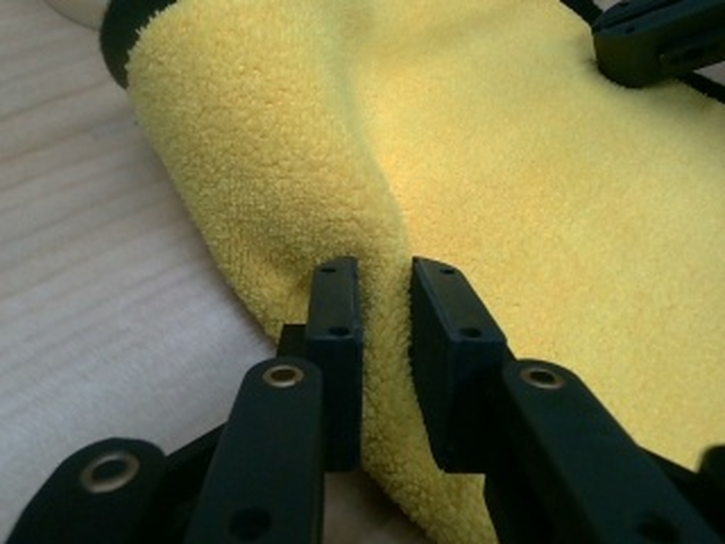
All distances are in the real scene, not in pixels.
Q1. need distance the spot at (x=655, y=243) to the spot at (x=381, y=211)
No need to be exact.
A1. roughly 8 cm

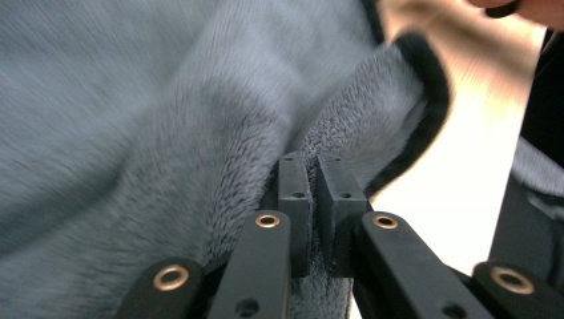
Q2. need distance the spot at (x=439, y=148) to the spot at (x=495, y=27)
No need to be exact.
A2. roughly 17 cm

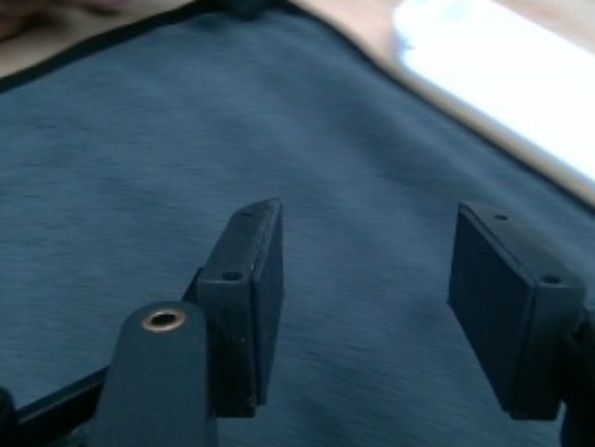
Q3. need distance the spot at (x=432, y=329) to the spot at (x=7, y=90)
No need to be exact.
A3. roughly 19 cm

